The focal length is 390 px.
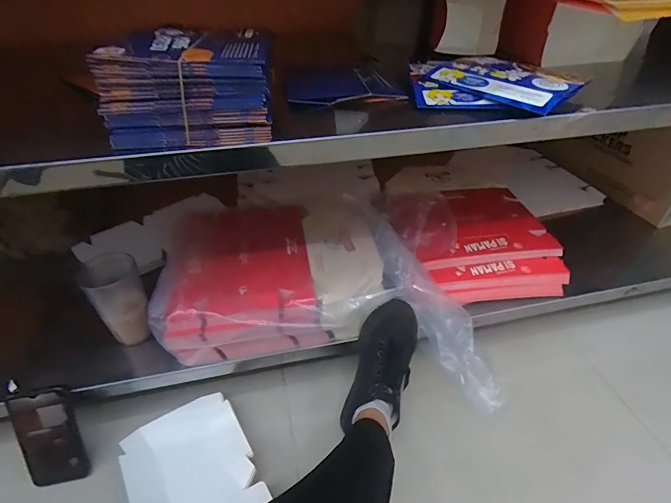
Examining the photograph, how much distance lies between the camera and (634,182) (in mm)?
976

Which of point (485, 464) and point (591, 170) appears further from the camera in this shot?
point (591, 170)

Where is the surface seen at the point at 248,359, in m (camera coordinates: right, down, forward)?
(-0.146, 0.182, 0.652)

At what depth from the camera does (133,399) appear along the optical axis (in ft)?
2.14

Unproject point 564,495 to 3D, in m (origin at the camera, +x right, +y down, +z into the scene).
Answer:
(0.355, 0.378, 0.600)

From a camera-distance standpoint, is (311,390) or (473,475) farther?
(311,390)

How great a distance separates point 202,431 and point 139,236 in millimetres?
566

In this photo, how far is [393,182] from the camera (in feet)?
3.08

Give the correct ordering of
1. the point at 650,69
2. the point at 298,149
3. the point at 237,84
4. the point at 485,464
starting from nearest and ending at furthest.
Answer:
the point at 237,84, the point at 298,149, the point at 485,464, the point at 650,69

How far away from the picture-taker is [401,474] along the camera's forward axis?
2.090 ft

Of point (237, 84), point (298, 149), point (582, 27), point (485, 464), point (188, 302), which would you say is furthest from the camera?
point (582, 27)

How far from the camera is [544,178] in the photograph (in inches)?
43.92

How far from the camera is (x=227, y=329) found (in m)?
0.60

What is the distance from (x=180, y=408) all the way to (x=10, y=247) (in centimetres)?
79.7

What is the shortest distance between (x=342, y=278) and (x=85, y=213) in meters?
0.78

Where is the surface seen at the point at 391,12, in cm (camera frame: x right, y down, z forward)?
(11.6, -49.6, 80.3)

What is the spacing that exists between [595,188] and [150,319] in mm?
1134

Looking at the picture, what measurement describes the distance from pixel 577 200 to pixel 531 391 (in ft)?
1.92

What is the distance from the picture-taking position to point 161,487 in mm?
583

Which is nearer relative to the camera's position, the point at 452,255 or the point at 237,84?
the point at 237,84

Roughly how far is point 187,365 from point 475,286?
1.721ft

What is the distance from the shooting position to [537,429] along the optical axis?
67.4 cm

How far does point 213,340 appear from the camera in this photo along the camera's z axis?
0.61 metres
